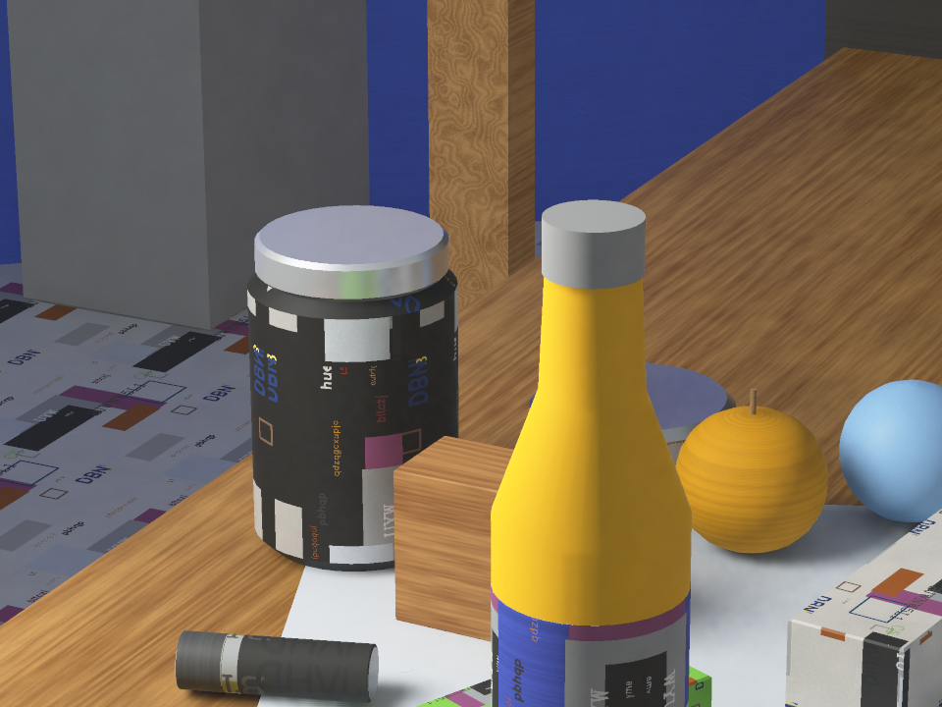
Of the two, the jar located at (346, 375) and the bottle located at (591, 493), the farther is the jar.
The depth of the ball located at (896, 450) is one hundred twenty-nine centimetres.
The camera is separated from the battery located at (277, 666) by one hundred seventeen centimetres.
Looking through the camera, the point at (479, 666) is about one hundred twenty-one centimetres away.
